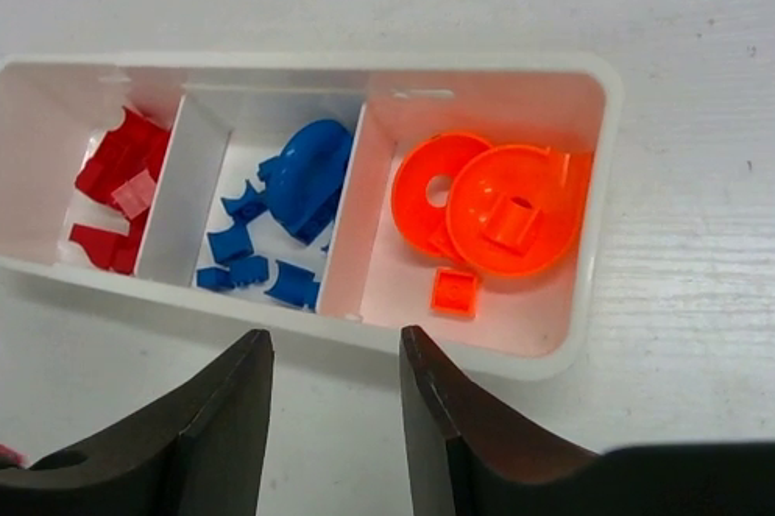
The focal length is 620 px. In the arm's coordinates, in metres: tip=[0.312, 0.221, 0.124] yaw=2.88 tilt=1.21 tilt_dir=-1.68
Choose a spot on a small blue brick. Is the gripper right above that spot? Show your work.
Small blue brick: pixel (214, 279)
Going straight down, the gripper lands at: (446, 383)
Gap right in the picture ~ -0.093 m
Gap up in the picture ~ 0.046 m
Picture right, in the arm's axes = (cos(yaw), sin(yaw)) = (cos(2.88), sin(2.88)) = (-0.966, 0.259)
Picture up, in the arm's axes = (-sin(yaw), cos(yaw)) = (-0.259, -0.966)
Move = gap right * picture right + gap up * picture up = -0.093 * (-0.966, 0.259) + 0.046 * (-0.259, -0.966) = (0.078, -0.069) m
New position = tip + move = (0.312, 0.221) + (0.078, -0.069) = (0.390, 0.152) m
Distance to move = sqrt(0.078**2 + (-0.069)**2) = 0.104 m
Lined up (within 0.02 m)? 0.104 >= 0.02, so no
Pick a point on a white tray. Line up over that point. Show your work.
White tray: pixel (234, 108)
Going straight down, the gripper lands at: (446, 383)
Gap right in the picture ~ -0.078 m
Gap up in the picture ~ 0.120 m
Picture right, in the arm's axes = (cos(yaw), sin(yaw)) = (cos(2.88), sin(2.88)) = (-0.966, 0.259)
Picture up, in the arm's axes = (-sin(yaw), cos(yaw)) = (-0.259, -0.966)
Move = gap right * picture right + gap up * picture up = -0.078 * (-0.966, 0.259) + 0.120 * (-0.259, -0.966) = (0.044, -0.136) m
New position = tip + move = (0.312, 0.221) + (0.044, -0.136) = (0.356, 0.085) m
Distance to move = sqrt(0.044**2 + (-0.136)**2) = 0.143 m
Already lined up (within 0.02 m)? 0.143 >= 0.02, so no
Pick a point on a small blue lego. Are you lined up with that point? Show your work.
Small blue lego: pixel (231, 245)
Going straight down, the gripper lands at: (446, 383)
Gap right in the picture ~ -0.088 m
Gap up in the picture ~ 0.063 m
Picture right, in the arm's axes = (cos(yaw), sin(yaw)) = (cos(2.88), sin(2.88)) = (-0.966, 0.259)
Picture up, in the arm's axes = (-sin(yaw), cos(yaw)) = (-0.259, -0.966)
Move = gap right * picture right + gap up * picture up = -0.088 * (-0.966, 0.259) + 0.063 * (-0.259, -0.966) = (0.069, -0.084) m
New position = tip + move = (0.312, 0.221) + (0.069, -0.084) = (0.381, 0.137) m
Distance to move = sqrt(0.069**2 + (-0.084)**2) = 0.109 m
Lined up (within 0.02 m)? 0.109 >= 0.02, so no
